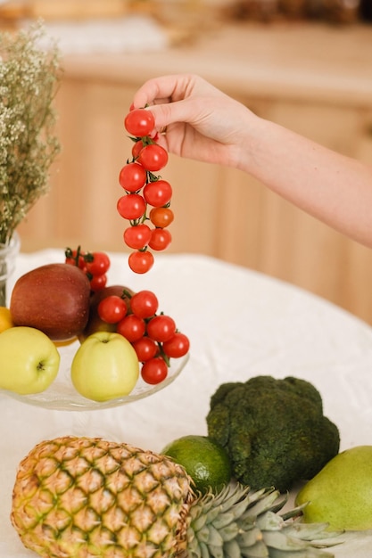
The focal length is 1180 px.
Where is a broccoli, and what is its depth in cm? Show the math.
Position in the image: (272, 430)
Edges: (210, 403), (333, 456)
Span in pixels = sqrt((333 - 210)^2 + (456 - 403)^2) = 134 px
True span ≈ 13.8 cm
Depth = focal length * true span / span in pixels = 1180 * 13.8 / 134 = 121.5 cm
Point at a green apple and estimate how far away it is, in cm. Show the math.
Position in the image: (104, 366)
Edges: (87, 397), (121, 335)
Span in pixels = sqrt((121 - 87)^2 + (397 - 335)^2) = 71 px
True span ≈ 7.3 cm
Depth = focal length * true span / span in pixels = 1180 * 7.3 / 71 = 121.3 cm
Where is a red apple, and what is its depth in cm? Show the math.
Position in the image: (52, 300)
Edges: (11, 298), (88, 302)
Span in pixels = sqrt((88 - 11)^2 + (302 - 298)^2) = 77 px
True span ≈ 8.2 cm
Depth = focal length * true span / span in pixels = 1180 * 8.2 / 77 = 125.7 cm
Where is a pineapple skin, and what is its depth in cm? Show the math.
Position in the image: (100, 500)
Edges: (14, 493), (187, 509)
Span in pixels = sqrt((187 - 14)^2 + (509 - 493)^2) = 174 px
True span ≈ 16.0 cm
Depth = focal length * true span / span in pixels = 1180 * 16.0 / 174 = 108.5 cm
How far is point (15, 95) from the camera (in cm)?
128.2
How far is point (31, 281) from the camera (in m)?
1.25
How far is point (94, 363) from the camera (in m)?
1.21
